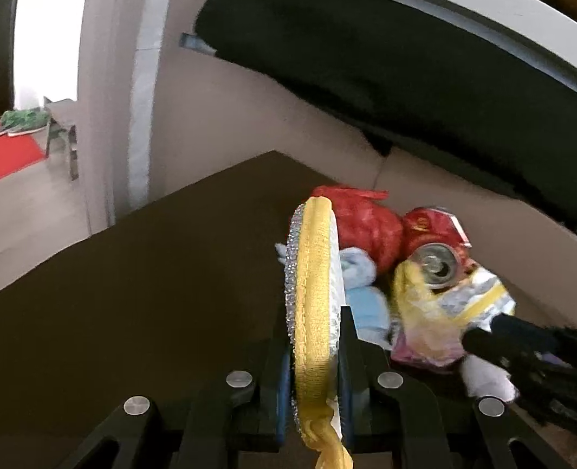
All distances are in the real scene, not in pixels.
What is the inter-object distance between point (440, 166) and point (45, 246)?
3.565 ft

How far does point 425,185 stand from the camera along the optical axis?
1.378ft

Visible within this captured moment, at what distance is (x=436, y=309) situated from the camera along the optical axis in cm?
27.1

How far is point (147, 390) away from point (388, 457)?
6.63 inches

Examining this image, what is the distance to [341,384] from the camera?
8.3 centimetres

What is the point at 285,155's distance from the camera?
507 mm

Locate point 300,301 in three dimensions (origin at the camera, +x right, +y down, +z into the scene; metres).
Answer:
(0.003, 0.018, 0.089)

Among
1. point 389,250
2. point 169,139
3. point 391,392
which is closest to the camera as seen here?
point 391,392

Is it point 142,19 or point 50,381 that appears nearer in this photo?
point 50,381

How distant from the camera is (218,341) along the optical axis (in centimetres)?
23.2

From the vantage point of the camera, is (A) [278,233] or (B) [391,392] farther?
(A) [278,233]

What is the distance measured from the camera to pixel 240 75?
500 millimetres

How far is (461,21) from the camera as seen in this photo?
12.01 inches

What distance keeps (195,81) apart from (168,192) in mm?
274

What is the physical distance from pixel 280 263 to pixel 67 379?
21.4 cm

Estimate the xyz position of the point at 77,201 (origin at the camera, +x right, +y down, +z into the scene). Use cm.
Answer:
(-77.8, -11.5, 104.3)

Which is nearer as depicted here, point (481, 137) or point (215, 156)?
point (481, 137)

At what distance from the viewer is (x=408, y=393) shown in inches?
2.69

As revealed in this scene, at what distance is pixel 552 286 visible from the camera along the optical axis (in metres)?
0.363

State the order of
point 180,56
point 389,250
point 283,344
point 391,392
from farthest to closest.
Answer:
point 180,56
point 389,250
point 283,344
point 391,392

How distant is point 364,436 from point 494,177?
0.393 meters

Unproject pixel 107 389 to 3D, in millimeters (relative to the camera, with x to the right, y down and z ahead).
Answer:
(-119, 100, 176)

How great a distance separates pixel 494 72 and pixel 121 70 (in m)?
0.615
